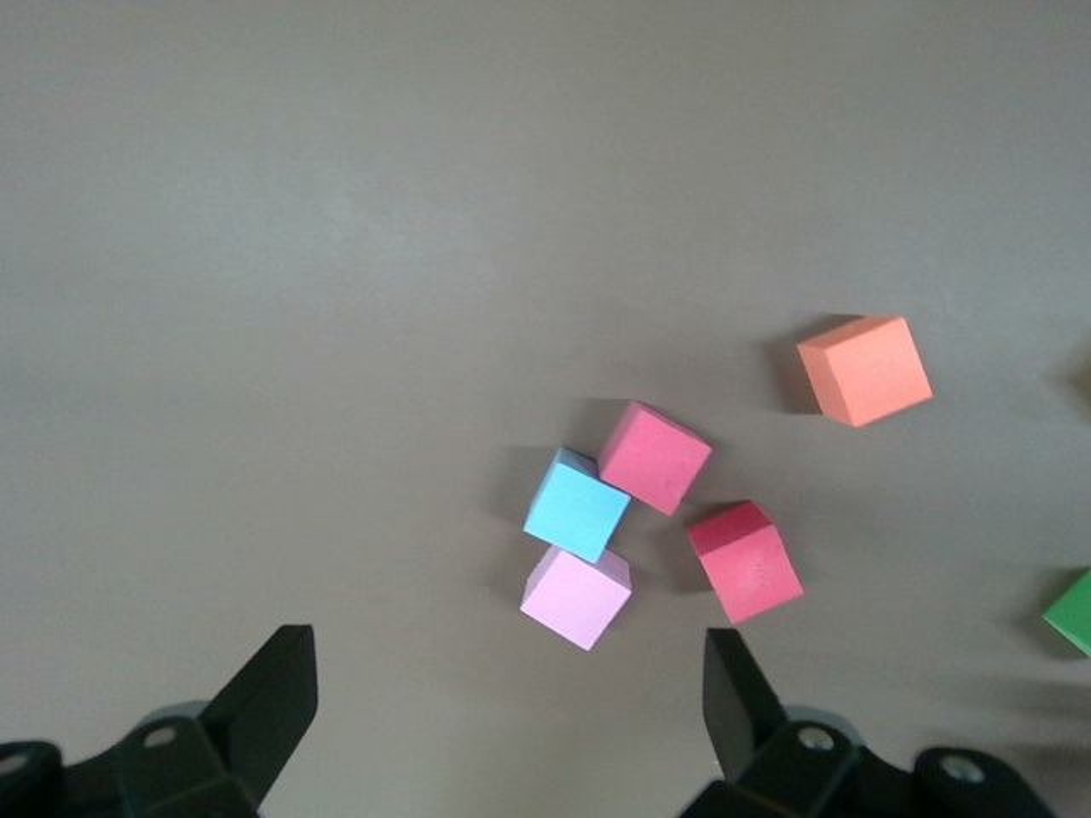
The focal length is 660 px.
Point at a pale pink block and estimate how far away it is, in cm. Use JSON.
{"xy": [573, 595], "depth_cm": 50.4}
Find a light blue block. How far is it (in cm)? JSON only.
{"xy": [577, 510], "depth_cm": 49.1}
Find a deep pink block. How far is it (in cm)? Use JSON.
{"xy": [653, 459], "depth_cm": 48.4}
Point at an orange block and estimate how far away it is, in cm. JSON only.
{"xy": [865, 370], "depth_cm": 46.7}
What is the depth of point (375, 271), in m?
0.524
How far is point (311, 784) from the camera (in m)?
0.608
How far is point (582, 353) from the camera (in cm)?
53.2
